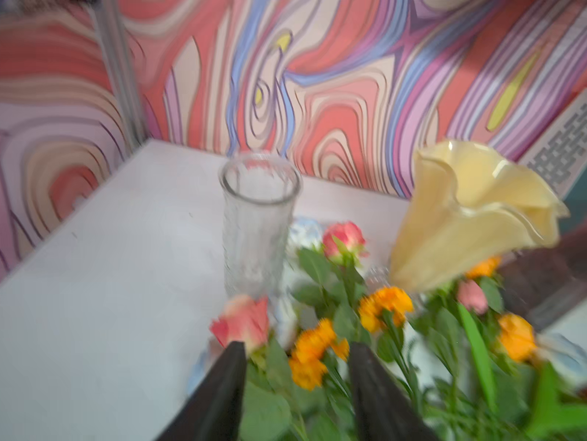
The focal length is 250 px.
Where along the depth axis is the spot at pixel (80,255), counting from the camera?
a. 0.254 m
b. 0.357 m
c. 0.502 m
b. 0.357 m
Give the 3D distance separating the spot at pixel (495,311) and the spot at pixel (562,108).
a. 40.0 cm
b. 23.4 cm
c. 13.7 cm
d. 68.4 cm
a. 40.0 cm
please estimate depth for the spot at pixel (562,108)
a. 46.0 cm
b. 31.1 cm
a. 46.0 cm
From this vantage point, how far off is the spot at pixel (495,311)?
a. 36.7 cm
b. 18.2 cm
a. 36.7 cm
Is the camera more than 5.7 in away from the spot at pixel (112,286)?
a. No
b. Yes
b. Yes
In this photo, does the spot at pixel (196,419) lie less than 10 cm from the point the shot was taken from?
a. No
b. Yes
b. Yes
